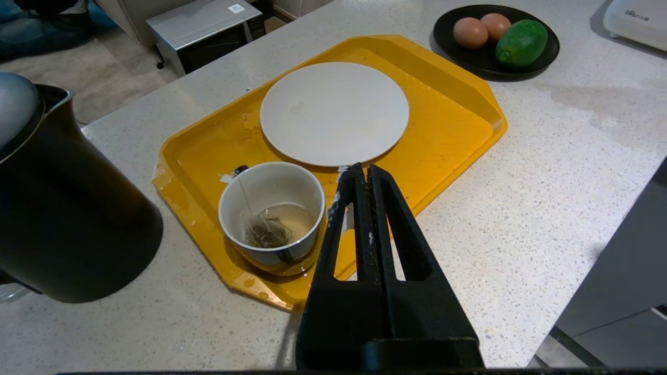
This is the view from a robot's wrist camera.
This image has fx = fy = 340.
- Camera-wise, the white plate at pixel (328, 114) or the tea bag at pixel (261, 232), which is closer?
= tea bag
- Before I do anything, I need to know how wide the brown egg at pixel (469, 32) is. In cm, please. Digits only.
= 5.6
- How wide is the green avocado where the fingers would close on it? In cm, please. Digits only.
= 6.3
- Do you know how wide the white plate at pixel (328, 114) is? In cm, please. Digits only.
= 20.5
